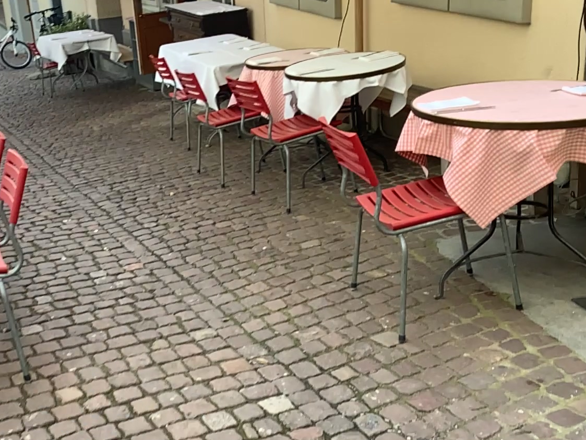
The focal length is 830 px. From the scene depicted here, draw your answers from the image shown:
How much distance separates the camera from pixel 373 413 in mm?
2602

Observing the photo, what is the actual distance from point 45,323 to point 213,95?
1991mm

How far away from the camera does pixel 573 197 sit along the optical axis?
166 inches

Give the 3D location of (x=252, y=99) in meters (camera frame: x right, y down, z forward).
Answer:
(-0.23, -0.68, 4.74)

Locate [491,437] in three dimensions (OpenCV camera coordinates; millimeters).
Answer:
(557, 612, 2430)

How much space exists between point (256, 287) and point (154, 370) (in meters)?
0.82

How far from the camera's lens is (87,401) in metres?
2.75

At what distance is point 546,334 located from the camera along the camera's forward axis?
298 cm

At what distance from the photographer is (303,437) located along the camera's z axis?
2489 millimetres

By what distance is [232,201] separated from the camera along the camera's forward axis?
196 inches

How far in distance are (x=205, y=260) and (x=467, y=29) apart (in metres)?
2.18

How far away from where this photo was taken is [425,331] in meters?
3.11

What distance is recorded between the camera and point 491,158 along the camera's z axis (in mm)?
2961

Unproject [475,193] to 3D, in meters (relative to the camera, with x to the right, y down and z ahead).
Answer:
(0.64, -0.09, 3.02)

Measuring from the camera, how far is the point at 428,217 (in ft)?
9.77
